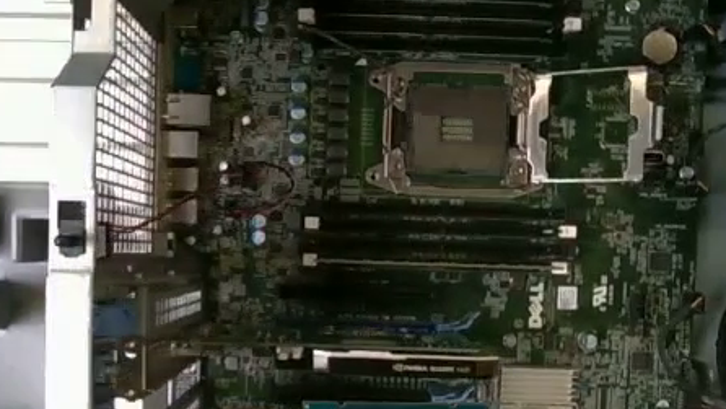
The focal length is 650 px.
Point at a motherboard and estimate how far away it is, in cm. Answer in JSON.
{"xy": [438, 189], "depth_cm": 37.2}
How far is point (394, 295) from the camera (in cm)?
37.7
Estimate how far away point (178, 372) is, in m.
0.33
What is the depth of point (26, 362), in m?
0.40
